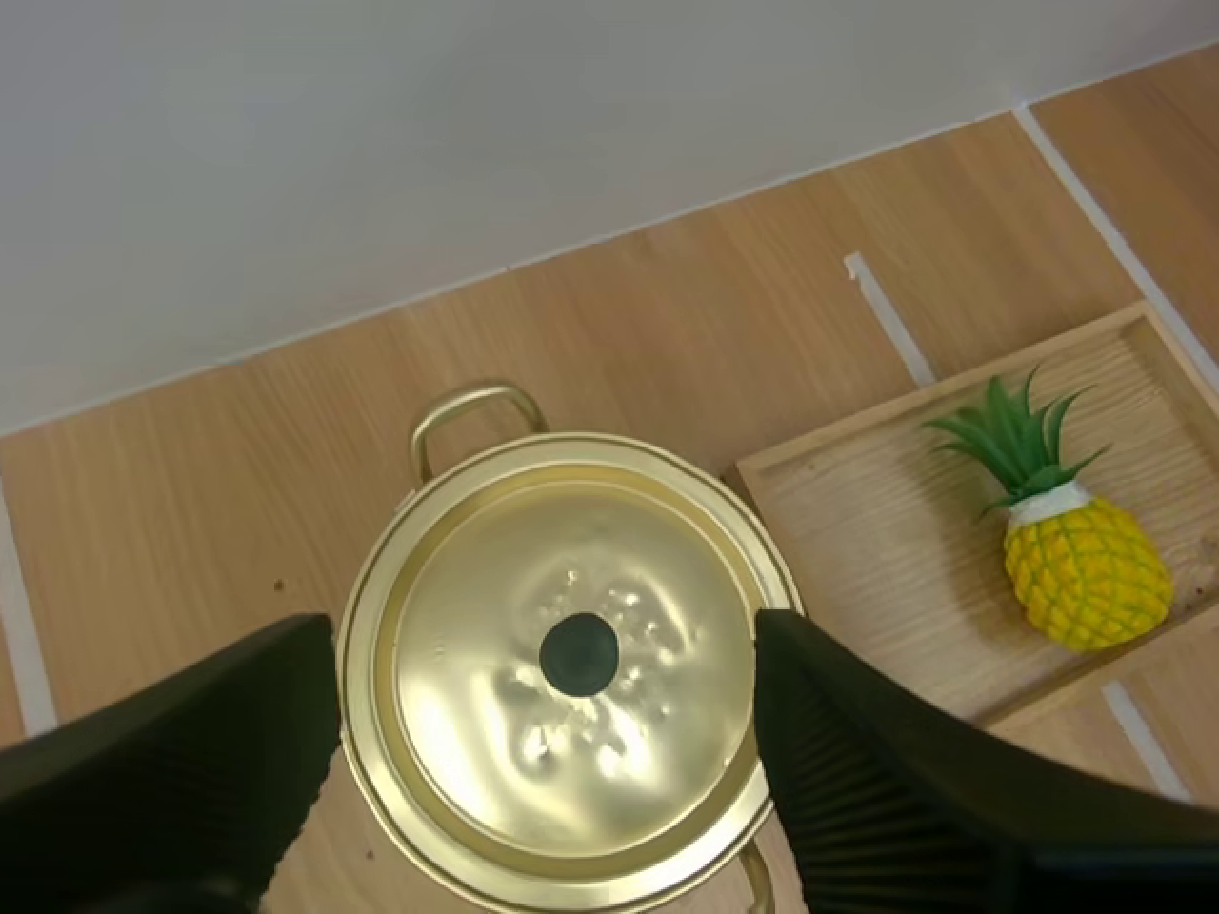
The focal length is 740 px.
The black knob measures 2.7 cm across.
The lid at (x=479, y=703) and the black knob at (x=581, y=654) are 4.2 cm apart.
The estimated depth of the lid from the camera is 26.2 cm.
